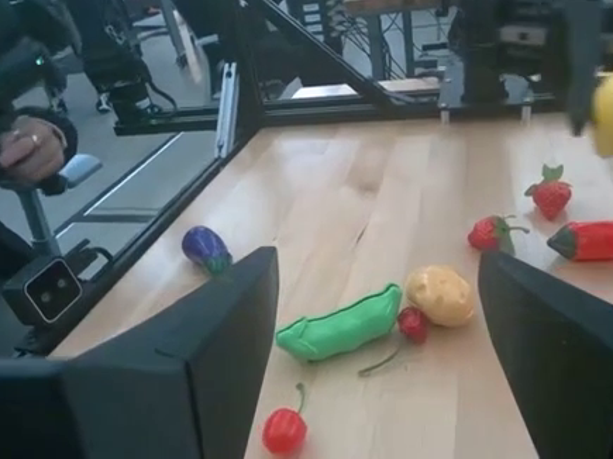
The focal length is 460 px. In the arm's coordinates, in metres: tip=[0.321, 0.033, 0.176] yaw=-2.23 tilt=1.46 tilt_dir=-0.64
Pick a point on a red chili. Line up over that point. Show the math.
Red chili: at (586, 241)
Spot straight below the gripper: below the picture
Gap right in the picture ~ 0.164 m
Gap up in the picture ~ 0.213 m
Picture right, in the arm's axes = (cos(yaw), sin(yaw)) = (cos(-2.23), sin(-2.23)) = (-0.612, -0.790)
Picture up, in the arm's axes = (-sin(yaw), cos(yaw)) = (0.790, -0.612)
Move = gap right * picture right + gap up * picture up = 0.164 * (-0.612, -0.790) + 0.213 * (0.790, -0.612) = (0.068, -0.260) m
Goal = tip + move = (0.321, 0.033) + (0.068, -0.260) = (0.389, -0.227) m
Distance to move = sqrt(0.068**2 + (-0.260)**2) = 0.269 m
Already lined up (within 0.02 m)? 0.269 >= 0.02, so no
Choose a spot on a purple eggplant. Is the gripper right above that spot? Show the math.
Purple eggplant: at (205, 248)
Spot straight below the gripper: below the picture
Gap right in the picture ~ -0.158 m
Gap up in the picture ~ 0.269 m
Picture right, in the arm's axes = (cos(yaw), sin(yaw)) = (cos(-2.23), sin(-2.23)) = (-0.612, -0.790)
Picture up, in the arm's axes = (-sin(yaw), cos(yaw)) = (0.790, -0.612)
Move = gap right * picture right + gap up * picture up = -0.158 * (-0.612, -0.790) + 0.269 * (0.790, -0.612) = (0.309, -0.040) m
Goal = tip + move = (0.321, 0.033) + (0.309, -0.040) = (0.630, -0.007) m
Distance to move = sqrt(0.309**2 + (-0.040)**2) = 0.312 m
Lined up (within 0.02 m)? 0.312 >= 0.02, so no
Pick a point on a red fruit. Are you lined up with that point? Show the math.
Red fruit: at (553, 192)
Spot straight below the gripper: below the picture
Gap right in the picture ~ 0.168 m
Gap up in the picture ~ 0.287 m
Picture right, in the arm's axes = (cos(yaw), sin(yaw)) = (cos(-2.23), sin(-2.23)) = (-0.612, -0.790)
Picture up, in the arm's axes = (-sin(yaw), cos(yaw)) = (0.790, -0.612)
Move = gap right * picture right + gap up * picture up = 0.168 * (-0.612, -0.790) + 0.287 * (0.790, -0.612) = (0.124, -0.308) m
Goal = tip + move = (0.321, 0.033) + (0.124, -0.308) = (0.445, -0.275) m
Distance to move = sqrt(0.124**2 + (-0.308)**2) = 0.332 m
Lined up (within 0.02 m)? 0.332 >= 0.02, so no
